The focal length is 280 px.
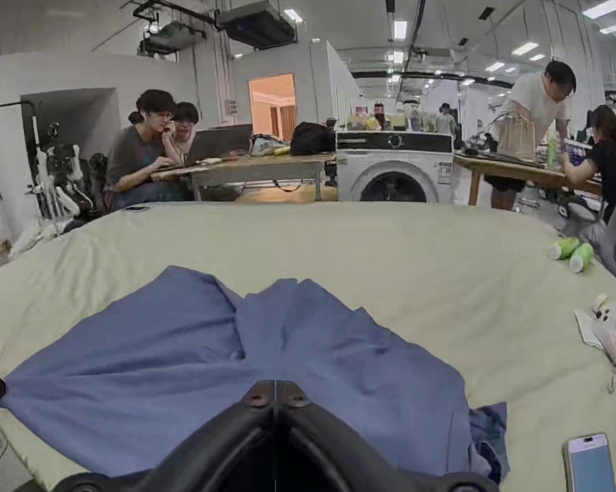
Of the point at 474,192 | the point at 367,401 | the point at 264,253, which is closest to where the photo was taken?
the point at 367,401

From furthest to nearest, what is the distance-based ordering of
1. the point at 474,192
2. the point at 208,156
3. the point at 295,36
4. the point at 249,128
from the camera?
1. the point at 295,36
2. the point at 249,128
3. the point at 208,156
4. the point at 474,192

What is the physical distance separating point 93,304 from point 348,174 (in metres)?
1.218

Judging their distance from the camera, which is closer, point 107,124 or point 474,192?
point 474,192

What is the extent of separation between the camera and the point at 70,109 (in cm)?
352.5

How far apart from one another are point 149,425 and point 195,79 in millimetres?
6820

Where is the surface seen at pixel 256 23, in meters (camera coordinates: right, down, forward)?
(-0.810, -4.239, 4.072)

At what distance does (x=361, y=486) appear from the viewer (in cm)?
5.3

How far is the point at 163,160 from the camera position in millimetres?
1369

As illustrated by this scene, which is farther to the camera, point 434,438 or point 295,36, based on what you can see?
point 295,36

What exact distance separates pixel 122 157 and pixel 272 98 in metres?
5.339

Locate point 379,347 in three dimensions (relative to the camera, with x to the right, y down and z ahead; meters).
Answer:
(0.084, 0.115, 0.296)

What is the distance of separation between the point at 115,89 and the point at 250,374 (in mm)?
5627

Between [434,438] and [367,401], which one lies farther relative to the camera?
[367,401]

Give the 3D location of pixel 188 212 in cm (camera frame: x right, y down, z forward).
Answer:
(-48.3, -14.3, 104.9)

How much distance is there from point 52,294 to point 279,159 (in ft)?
3.520

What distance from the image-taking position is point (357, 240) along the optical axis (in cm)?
67.2

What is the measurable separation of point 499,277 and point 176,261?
696 mm

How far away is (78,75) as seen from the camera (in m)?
2.881

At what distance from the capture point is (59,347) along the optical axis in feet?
0.921

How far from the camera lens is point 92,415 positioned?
18.7 cm

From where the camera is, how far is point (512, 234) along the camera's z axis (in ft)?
2.268

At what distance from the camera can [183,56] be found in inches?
195.11
